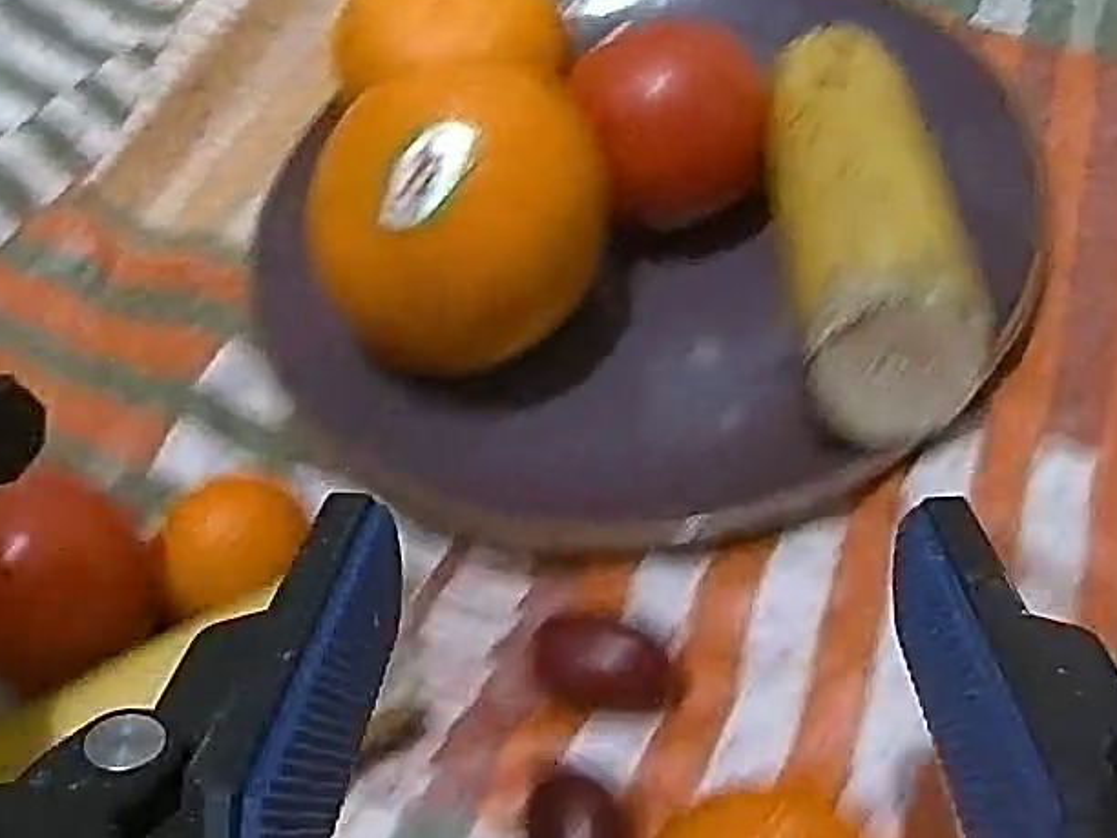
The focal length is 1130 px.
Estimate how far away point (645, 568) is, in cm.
20.9
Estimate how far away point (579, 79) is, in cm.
26.0
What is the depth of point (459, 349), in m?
0.228
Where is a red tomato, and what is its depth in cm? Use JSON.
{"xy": [667, 92], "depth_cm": 24.9}
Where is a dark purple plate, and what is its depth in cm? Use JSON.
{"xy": [656, 422], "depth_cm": 23.5}
